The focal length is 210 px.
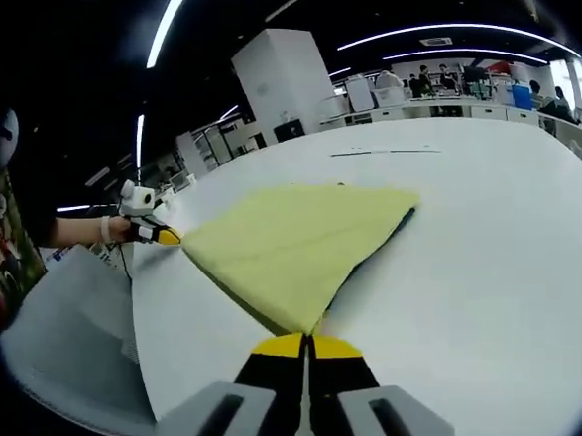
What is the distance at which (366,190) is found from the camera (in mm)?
272

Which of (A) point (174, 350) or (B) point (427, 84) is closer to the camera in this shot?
(A) point (174, 350)

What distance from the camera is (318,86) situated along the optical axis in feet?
8.83

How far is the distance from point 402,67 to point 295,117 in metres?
4.20

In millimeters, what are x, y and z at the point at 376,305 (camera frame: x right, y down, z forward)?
(58, 60, 126)

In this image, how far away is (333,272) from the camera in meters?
0.16

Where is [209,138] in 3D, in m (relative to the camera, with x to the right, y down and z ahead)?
(-2.458, -2.436, 5.675)

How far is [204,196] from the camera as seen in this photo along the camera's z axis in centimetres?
75.1

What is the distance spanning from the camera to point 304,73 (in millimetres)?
2513

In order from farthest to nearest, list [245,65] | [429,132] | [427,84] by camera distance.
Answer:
[427,84] > [245,65] > [429,132]

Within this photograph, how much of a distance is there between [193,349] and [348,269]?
15.2 cm

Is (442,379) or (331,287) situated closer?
(442,379)

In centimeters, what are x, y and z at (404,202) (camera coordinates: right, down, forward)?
(12.3, -1.9, 20.6)

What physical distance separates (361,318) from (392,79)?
419.4 cm

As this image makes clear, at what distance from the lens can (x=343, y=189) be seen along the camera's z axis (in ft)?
0.99

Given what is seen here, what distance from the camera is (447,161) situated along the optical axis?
28.3cm

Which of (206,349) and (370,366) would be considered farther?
(206,349)

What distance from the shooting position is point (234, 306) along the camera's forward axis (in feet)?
0.58

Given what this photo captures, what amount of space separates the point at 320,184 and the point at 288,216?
124mm

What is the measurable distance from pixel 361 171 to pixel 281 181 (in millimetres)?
198

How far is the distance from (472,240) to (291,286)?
0.16 m

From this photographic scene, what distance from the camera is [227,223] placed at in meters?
0.36

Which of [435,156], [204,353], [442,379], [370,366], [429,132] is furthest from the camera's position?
[429,132]
